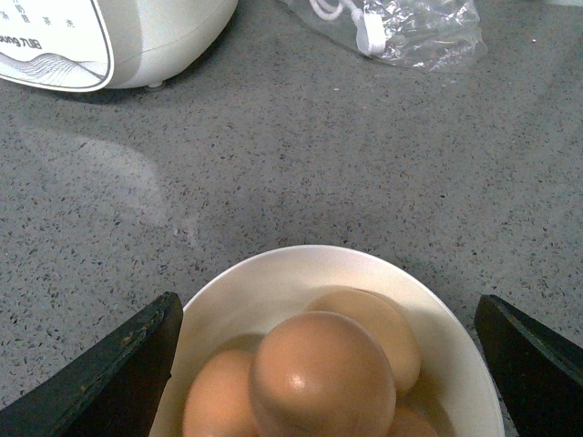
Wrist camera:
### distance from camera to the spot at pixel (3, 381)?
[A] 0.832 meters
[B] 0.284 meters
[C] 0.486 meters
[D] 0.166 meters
[D]

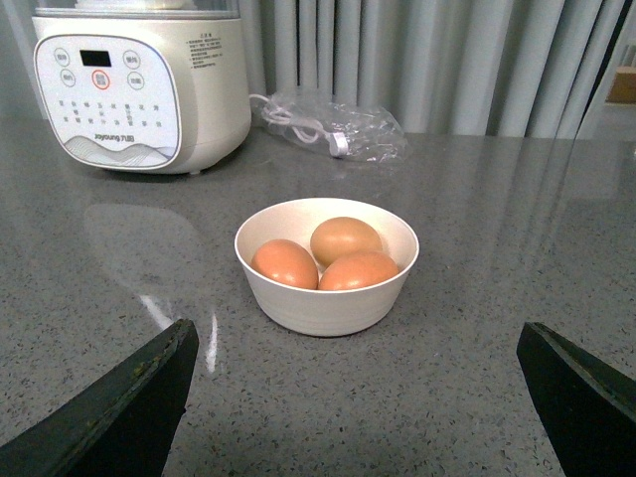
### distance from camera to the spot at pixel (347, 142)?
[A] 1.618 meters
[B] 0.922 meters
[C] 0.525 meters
[C]

